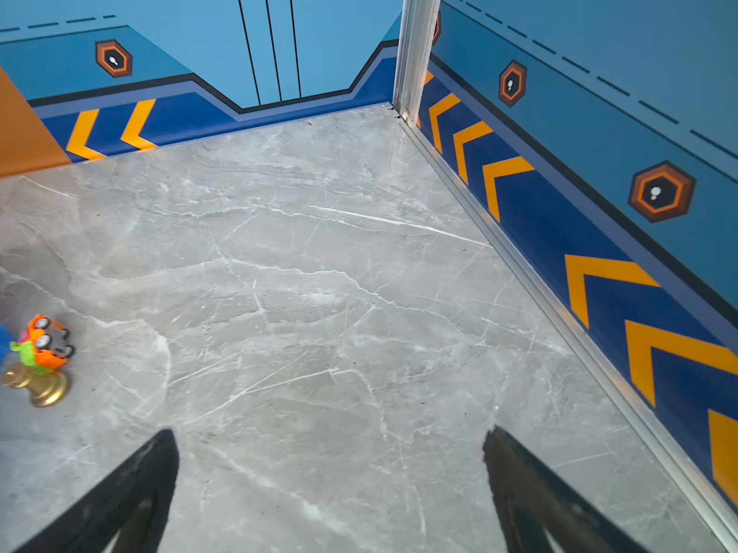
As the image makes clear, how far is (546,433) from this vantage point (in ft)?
0.899

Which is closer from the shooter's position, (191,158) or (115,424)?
(115,424)

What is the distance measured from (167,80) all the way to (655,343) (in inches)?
26.23

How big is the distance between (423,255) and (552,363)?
0.506ft

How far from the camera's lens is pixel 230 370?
27.6 centimetres

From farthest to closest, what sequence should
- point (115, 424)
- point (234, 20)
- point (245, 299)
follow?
point (234, 20) > point (245, 299) > point (115, 424)

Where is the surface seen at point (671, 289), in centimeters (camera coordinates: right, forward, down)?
(25.3, 29.8, 0.9)

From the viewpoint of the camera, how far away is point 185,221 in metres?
0.372

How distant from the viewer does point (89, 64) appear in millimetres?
377

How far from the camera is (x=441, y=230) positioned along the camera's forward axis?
0.390 meters

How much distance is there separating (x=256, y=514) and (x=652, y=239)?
38.5cm

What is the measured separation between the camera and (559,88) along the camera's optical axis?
1.110 feet

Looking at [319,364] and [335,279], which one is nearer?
[319,364]

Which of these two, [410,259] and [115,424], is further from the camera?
[410,259]

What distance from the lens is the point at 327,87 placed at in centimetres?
53.5

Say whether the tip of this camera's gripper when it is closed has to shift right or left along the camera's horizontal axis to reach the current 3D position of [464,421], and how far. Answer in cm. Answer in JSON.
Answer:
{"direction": "right", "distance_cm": 9.0}

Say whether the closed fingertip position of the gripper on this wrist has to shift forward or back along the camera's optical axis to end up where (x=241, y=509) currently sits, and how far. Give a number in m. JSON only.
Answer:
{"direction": "forward", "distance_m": 0.127}

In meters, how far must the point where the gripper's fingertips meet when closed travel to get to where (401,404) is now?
0.191

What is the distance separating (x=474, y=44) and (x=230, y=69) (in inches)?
14.05

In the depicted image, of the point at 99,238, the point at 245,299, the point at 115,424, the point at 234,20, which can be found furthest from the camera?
the point at 234,20

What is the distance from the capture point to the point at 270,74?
1.584ft

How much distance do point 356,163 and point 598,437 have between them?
1.263 ft

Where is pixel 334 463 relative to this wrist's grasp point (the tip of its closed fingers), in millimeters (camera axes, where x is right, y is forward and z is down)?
(-16, 150, 89)

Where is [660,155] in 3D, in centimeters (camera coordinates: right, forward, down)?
(23.2, 27.9, -9.2)

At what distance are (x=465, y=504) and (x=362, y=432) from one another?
0.279ft

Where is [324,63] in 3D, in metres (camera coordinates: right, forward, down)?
(-0.078, 0.504, -0.335)

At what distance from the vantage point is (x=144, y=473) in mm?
73
